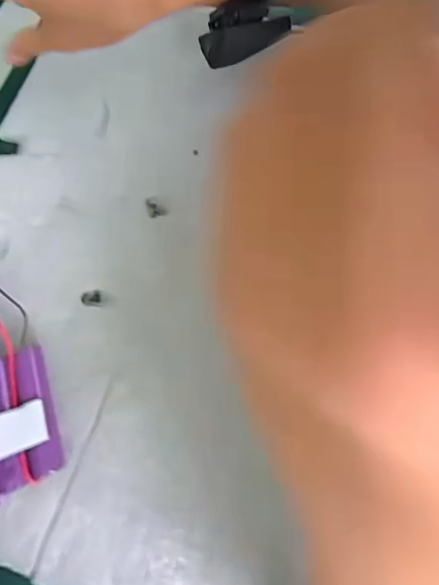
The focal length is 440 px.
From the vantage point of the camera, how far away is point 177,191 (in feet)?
1.05

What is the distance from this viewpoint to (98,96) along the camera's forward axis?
30.8 centimetres

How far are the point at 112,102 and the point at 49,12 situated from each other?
9.4cm

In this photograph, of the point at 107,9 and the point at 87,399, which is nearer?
the point at 107,9

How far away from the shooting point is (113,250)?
0.31 metres

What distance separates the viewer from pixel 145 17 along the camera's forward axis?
23.7 cm

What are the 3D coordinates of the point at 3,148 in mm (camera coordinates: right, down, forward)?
(-169, -110, 311)

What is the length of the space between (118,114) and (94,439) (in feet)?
0.71

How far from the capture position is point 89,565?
0.29m

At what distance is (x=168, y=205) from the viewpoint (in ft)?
1.05

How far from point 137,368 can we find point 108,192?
0.12 meters

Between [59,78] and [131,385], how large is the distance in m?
0.23

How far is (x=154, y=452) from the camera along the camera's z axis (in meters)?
0.30

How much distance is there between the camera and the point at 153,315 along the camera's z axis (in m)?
0.31

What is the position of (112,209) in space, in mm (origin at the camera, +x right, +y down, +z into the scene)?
(-79, -63, 314)

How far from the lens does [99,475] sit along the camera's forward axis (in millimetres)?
294

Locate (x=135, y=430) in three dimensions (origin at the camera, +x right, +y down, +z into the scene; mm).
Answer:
(-52, 71, 297)

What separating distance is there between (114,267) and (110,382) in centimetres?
7.0

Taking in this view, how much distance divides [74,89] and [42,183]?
3.05 inches
